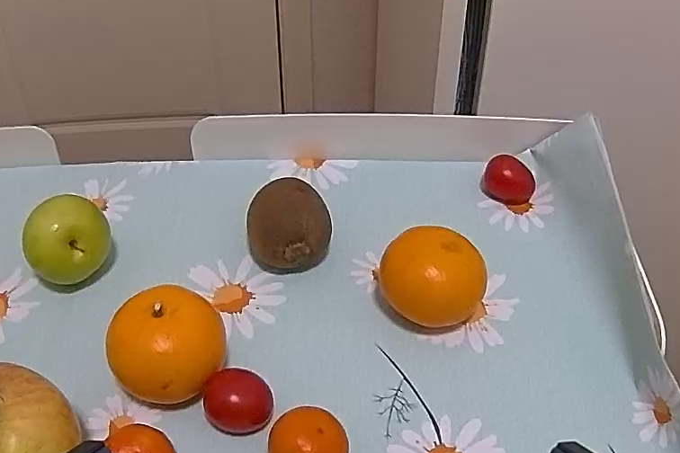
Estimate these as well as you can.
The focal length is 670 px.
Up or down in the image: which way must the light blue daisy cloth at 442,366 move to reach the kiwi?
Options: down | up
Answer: up
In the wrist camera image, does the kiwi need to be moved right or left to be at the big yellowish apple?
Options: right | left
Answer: left
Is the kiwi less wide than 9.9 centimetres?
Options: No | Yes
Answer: Yes
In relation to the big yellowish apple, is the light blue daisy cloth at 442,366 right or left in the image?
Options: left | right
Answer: right
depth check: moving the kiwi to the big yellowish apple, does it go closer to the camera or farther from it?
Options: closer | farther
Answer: closer
